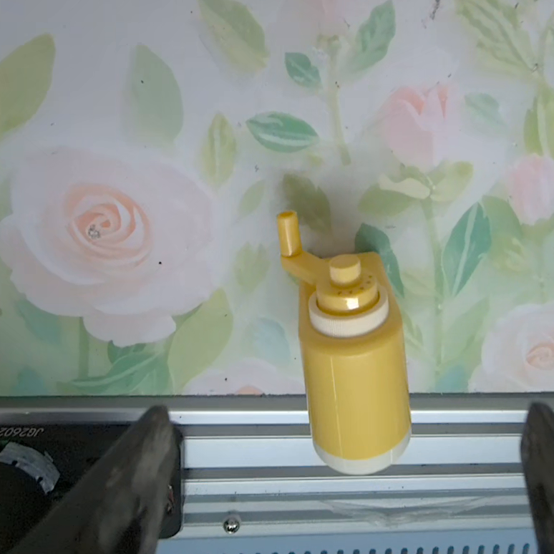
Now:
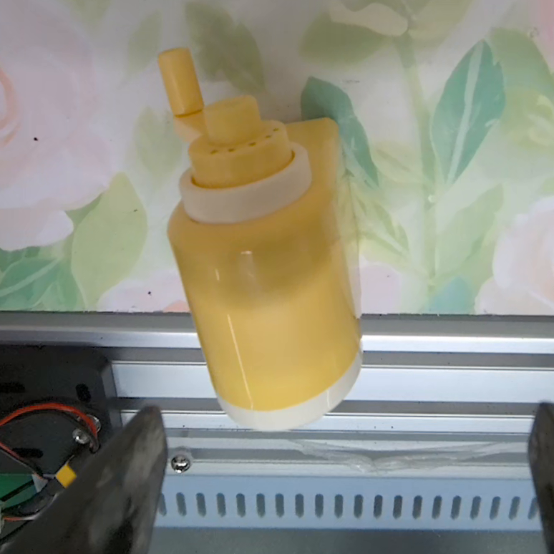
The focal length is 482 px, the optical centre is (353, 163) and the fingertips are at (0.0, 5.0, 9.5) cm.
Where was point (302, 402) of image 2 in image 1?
[376, 456]
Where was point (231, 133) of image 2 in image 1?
[347, 278]
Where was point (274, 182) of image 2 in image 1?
[373, 310]
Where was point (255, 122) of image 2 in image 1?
[362, 271]
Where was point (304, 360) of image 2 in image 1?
[385, 426]
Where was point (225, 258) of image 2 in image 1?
[338, 359]
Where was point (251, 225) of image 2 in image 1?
[359, 338]
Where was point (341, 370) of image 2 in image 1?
[401, 435]
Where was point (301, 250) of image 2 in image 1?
[385, 354]
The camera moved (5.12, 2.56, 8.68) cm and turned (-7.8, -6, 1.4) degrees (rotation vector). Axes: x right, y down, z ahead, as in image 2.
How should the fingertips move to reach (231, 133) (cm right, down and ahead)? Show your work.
Match in image 1: (347, 278)
Lens distortion: small
With the camera's turn undone = (347, 278) rotated by (7.8, 6, -1.4) degrees = (399, 210)
Parallax in x = 399 - 231 = 168 px
Pixels from centre = 399 - 353 = 46 px
Depth = (focal length * move right - pixels from centre * move ahead) / parallax = (482 * 5.12 - 46 * 8.68) / 168 = (2467.84 - 399.28) / 168 = 2068.56 / 168 = 12.3 cm
Right of the camera = (x - centre x) * depth / focal length = (231 - 353) * 12.3 / 482 = -3.1 cm
Down from the camera = (y - centre y) * depth / focal length = (133 - 163) * 12.3 / 482 = -0.8 cm
From the fingertips = (right, down, depth) - fingertips = (-3.1, -0.8, 12.3) - (0.0, 5.0, 9.5) = (-3.1, -5.8, 2.8) cm
If I closed now, would that point be between the fingertips? no
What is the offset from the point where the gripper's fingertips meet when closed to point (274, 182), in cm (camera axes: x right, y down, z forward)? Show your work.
Match in image 1: (373, 310)
Lens distortion: small
With the camera's turn undone = (373, 310) rotated by (7.8, 6, -1.4) degrees = (425, 241)
Parallax in x = 425 - 274 = 151 px
Pixels from centre = 425 - 353 = 72 px
Depth = (focal length * move right - pixels from centre * move ahead) / parallax = (482 * 5.12 - 72 * 8.68) / 151 = (2467.84 - 624.96) / 151 = 1842.88 / 151 = 12.2 cm
Right of the camera = (x - centre x) * depth / focal length = (274 - 353) * 12.2 / 482 = -2.0 cm
Down from the camera = (y - centre y) * depth / focal length = (182 - 163) * 12.2 / 482 = 0.5 cm
From the fingertips = (right, down, depth) - fingertips = (-2.0, 0.5, 12.2) - (0.0, 5.0, 9.5) = (-2.0, -4.5, 2.7) cm
If I closed now, would that point be between the fingertips? no
